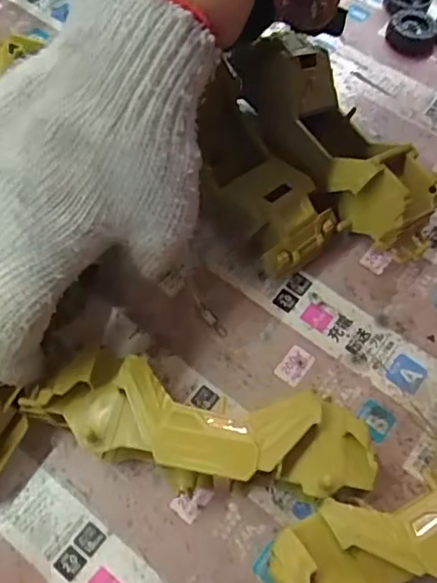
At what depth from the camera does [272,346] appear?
12.77 inches

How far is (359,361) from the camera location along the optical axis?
12.56 inches

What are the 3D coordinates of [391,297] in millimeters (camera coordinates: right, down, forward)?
(110, 4, 338)

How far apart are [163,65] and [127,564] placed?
0.786ft

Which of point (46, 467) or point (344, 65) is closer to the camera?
point (46, 467)

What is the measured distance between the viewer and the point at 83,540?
27.6 centimetres

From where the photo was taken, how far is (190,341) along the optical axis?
32.6 centimetres

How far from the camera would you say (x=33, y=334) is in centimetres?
22.6

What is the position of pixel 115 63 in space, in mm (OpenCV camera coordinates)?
(-41, -90, 213)

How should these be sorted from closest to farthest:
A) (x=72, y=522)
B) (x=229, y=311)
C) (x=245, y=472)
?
(x=245, y=472), (x=72, y=522), (x=229, y=311)

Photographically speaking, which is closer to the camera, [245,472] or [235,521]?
[245,472]

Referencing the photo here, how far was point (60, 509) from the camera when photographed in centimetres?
28.2

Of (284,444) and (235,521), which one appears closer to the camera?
(284,444)

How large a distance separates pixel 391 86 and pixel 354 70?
32mm

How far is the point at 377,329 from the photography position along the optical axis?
32.8 centimetres

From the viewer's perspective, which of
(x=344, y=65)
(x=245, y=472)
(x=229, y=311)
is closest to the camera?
(x=245, y=472)

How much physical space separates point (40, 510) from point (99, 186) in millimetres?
179

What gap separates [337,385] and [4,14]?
0.39m

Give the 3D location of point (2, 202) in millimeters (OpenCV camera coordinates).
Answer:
(-89, -36, 220)

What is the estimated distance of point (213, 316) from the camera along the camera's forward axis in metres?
0.33

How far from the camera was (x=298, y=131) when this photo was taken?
33.8 cm

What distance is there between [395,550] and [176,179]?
0.19 metres

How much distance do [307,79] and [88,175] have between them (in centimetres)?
18.6
